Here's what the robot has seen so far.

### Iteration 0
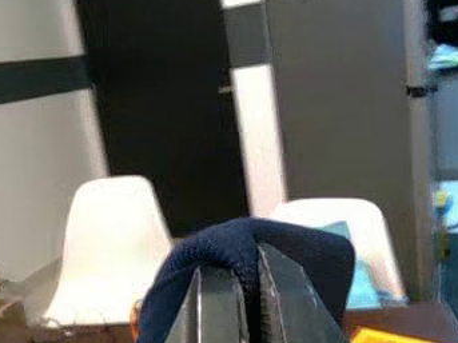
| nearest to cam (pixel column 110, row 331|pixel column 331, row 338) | pixel column 331, row 338 |
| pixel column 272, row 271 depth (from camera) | 0.096 m |

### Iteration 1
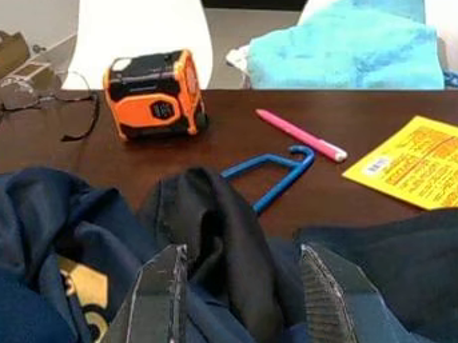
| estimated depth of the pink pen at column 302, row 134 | 0.541 m |
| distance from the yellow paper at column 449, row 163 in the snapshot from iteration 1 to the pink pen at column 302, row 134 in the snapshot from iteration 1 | 0.137 m |
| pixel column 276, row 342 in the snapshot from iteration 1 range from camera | 0.225 m |
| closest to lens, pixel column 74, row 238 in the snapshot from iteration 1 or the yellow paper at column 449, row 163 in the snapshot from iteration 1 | pixel column 74, row 238 in the snapshot from iteration 1 |
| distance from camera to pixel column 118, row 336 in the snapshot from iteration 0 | 0.805 m |
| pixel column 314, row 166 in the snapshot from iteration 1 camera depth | 0.503 m |
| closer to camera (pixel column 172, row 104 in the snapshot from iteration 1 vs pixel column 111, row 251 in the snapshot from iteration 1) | pixel column 111, row 251 in the snapshot from iteration 1 |
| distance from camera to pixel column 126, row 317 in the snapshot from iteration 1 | 0.082 m |
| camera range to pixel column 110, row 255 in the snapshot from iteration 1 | 0.236 m |
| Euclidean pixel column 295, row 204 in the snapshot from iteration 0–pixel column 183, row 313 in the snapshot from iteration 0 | 1.162 m |
